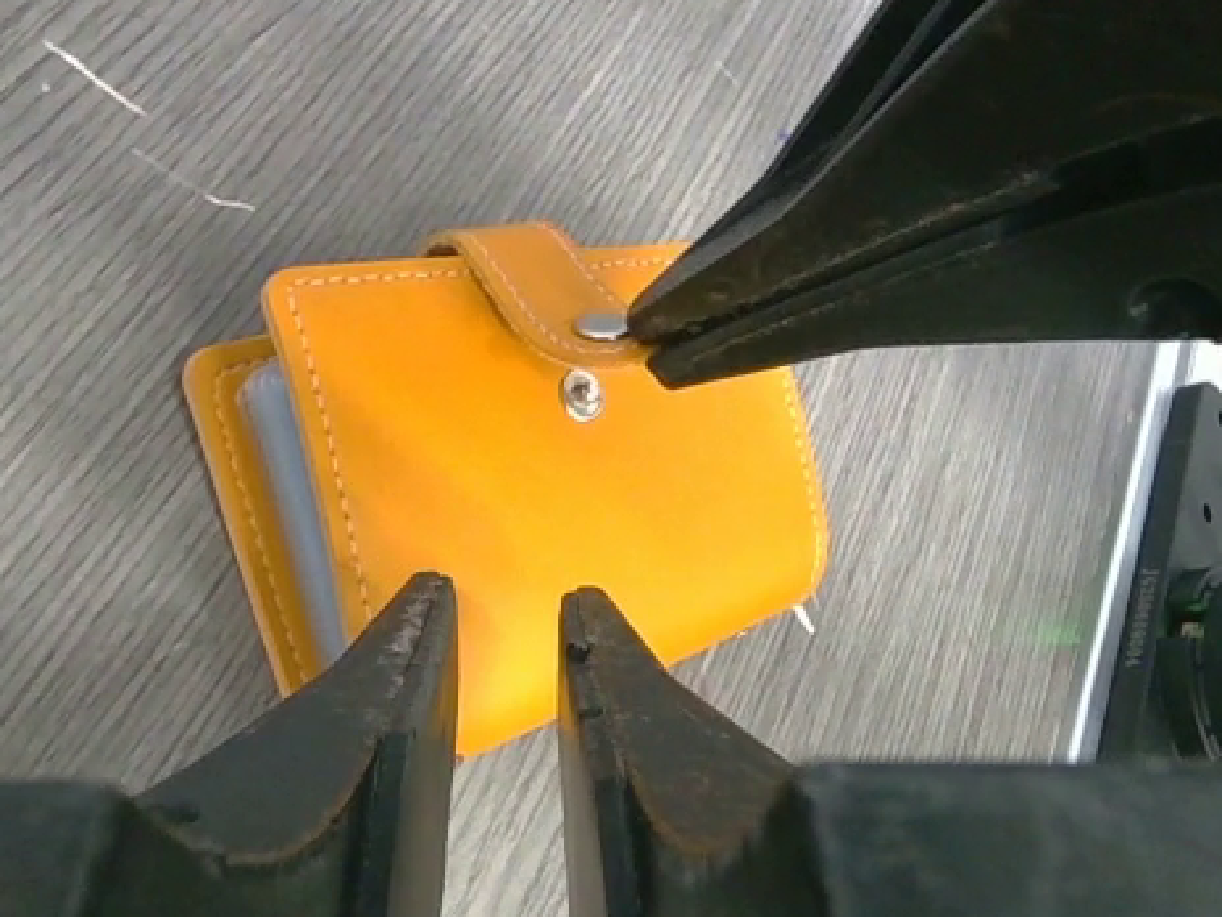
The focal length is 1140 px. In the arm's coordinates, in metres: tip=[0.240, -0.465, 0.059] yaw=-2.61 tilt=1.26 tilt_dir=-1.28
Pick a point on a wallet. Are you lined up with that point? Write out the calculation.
Wallet: at (449, 433)
Spot straight below the gripper: (356, 644)
Error right in the image ≈ 0.000 m
Error up in the image ≈ 0.028 m
Image right, in the arm's axes = (cos(yaw), sin(yaw)) = (cos(-2.61), sin(-2.61)) = (-0.862, -0.507)
Image up, in the arm's axes = (-sin(yaw), cos(yaw)) = (0.507, -0.862)
Move = error right × image right + error up × image up = 0.000 × (-0.862, -0.507) + 0.028 × (0.507, -0.862) = (0.014, -0.024) m
Goal = tip + move = (0.240, -0.465) + (0.014, -0.024) = (0.254, -0.489) m
Length of the move = √(0.014² + (-0.024)²) = 0.028 m
Lined up (within 0.02 m)? 0.028 ≥ 0.02, so no
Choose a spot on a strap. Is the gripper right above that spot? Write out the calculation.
Strap: at (557, 304)
Spot straight below the gripper: (356, 644)
Error right in the image ≈ 0.012 m
Error up in the image ≈ 0.048 m
Image right, in the arm's axes = (cos(yaw), sin(yaw)) = (cos(-2.61), sin(-2.61)) = (-0.862, -0.507)
Image up, in the arm's axes = (-sin(yaw), cos(yaw)) = (0.507, -0.862)
Move = error right × image right + error up × image up = 0.012 × (-0.862, -0.507) + 0.048 × (0.507, -0.862) = (0.014, -0.047) m
Goal = tip + move = (0.240, -0.465) + (0.014, -0.047) = (0.254, -0.512) m
Length of the move = √(0.014² + (-0.047)²) = 0.049 m
Lined up (within 0.02 m)? 0.049 ≥ 0.02, so no
